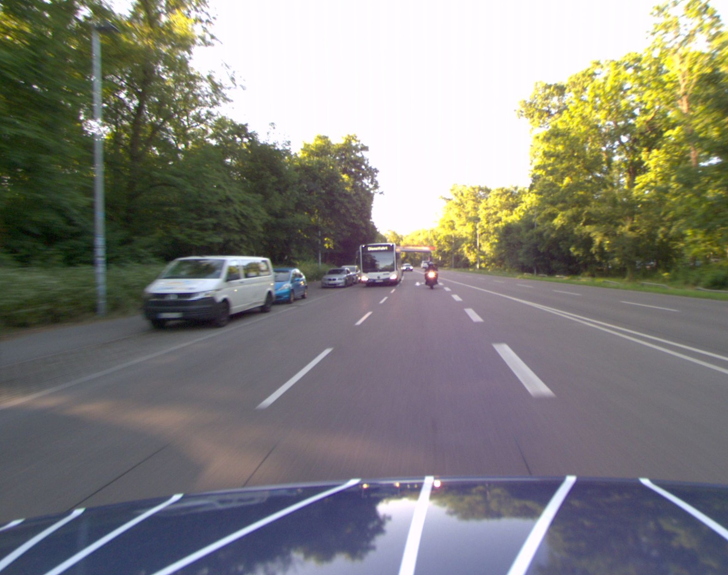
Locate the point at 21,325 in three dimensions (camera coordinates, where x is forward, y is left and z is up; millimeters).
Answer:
(11570, 7997, -852)

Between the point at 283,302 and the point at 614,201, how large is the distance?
2694cm

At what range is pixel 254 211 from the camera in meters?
24.3

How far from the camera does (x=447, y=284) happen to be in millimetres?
28300

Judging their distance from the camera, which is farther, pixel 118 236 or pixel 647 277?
pixel 647 277

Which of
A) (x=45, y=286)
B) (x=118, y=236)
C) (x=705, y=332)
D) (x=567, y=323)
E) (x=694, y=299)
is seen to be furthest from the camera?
(x=118, y=236)

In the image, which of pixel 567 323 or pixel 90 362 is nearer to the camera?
pixel 90 362

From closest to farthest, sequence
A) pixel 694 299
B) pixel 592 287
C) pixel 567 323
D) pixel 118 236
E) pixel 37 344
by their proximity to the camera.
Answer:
pixel 567 323 < pixel 37 344 < pixel 694 299 < pixel 118 236 < pixel 592 287

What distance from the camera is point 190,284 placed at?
11.8 meters

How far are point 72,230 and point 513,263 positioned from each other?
4455 centimetres

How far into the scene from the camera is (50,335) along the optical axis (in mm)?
11776

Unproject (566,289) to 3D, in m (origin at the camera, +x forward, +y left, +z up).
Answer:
(20.38, -10.60, -0.10)

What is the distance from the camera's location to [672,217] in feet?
81.7

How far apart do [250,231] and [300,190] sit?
7.76 meters

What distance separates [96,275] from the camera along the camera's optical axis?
1481 centimetres

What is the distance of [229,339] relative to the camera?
35.2ft

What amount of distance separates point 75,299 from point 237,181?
14130mm

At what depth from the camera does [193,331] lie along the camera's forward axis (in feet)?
40.7

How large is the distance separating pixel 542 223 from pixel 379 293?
836 inches

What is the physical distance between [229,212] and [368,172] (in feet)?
106

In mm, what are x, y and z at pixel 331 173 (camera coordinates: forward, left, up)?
(33072, 2257, 8951)

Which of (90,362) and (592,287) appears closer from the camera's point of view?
(90,362)

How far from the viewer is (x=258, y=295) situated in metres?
14.3
